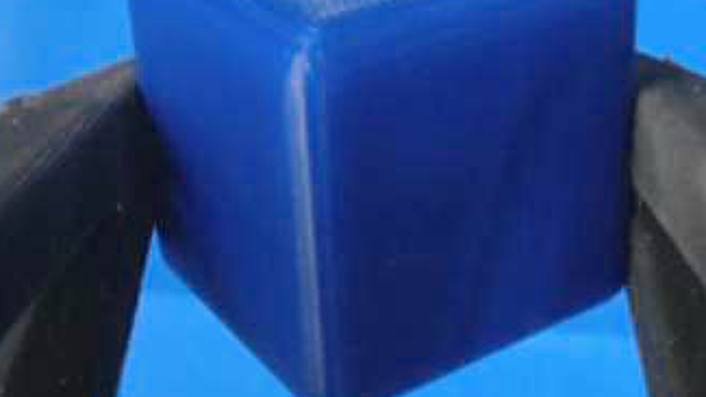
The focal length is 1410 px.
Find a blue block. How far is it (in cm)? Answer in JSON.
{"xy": [387, 142], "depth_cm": 12.0}
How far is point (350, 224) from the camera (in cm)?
12.0
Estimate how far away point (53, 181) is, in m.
0.111
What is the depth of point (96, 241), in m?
0.128
